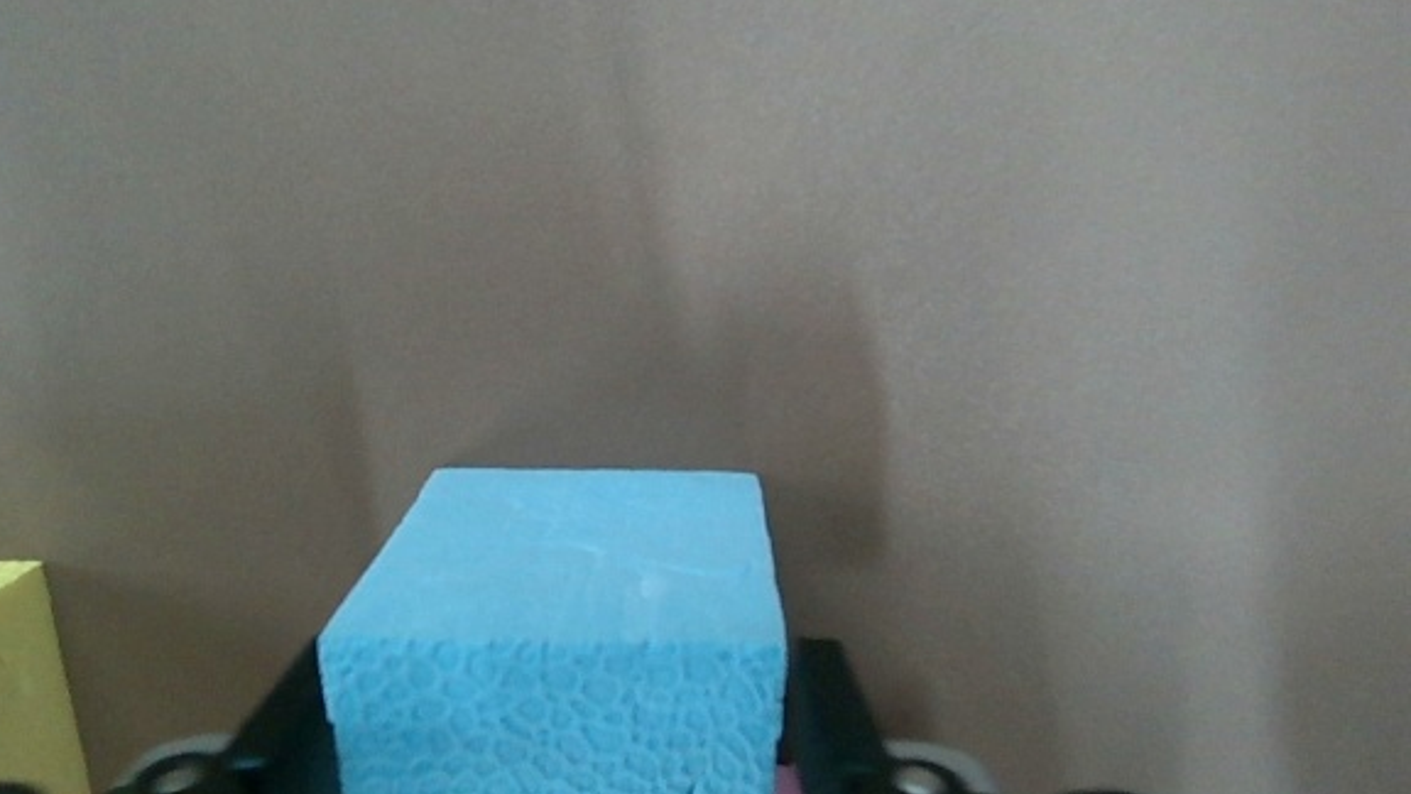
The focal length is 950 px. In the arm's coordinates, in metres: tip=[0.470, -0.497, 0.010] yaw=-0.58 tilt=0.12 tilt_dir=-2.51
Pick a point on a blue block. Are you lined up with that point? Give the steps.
Blue block: at (554, 709)
Spot straight below the gripper: (575, 710)
Offset right in the image ≈ 0.003 m
Offset up in the image ≈ 0.028 m
Image right, in the arm's axes = (cos(yaw), sin(yaw)) = (cos(-0.58), sin(-0.58)) = (0.836, -0.548)
Image up, in the arm's axes = (-sin(yaw), cos(yaw)) = (0.548, 0.836)
Move = offset right × image right + offset up × image up = 0.003 × (0.836, -0.548) + 0.028 × (0.548, 0.836) = (0.018, 0.022) m
Target = tip + move = (0.470, -0.497) + (0.018, 0.022) = (0.488, -0.475) m
Distance to move = √(0.018² + 0.022²) = 0.028 m
Lined up (within 0.02 m)? 0.028 ≥ 0.02, so no
